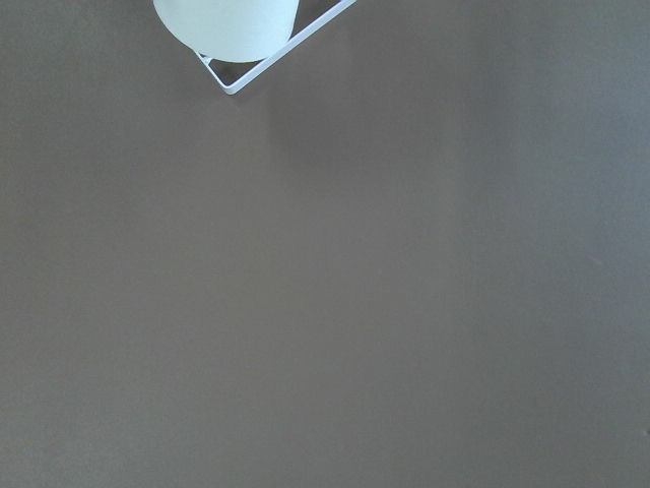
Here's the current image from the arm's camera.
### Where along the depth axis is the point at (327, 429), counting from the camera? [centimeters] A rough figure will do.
It's 34 centimeters away.

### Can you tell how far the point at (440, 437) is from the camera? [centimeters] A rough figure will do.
Estimated at 35 centimeters.

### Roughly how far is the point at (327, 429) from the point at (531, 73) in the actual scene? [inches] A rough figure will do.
Approximately 12 inches.

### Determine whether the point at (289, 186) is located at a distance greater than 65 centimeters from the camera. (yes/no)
No.

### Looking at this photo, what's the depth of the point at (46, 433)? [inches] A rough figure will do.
Approximately 13 inches.

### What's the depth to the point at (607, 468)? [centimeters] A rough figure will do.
I'd estimate 36 centimeters.

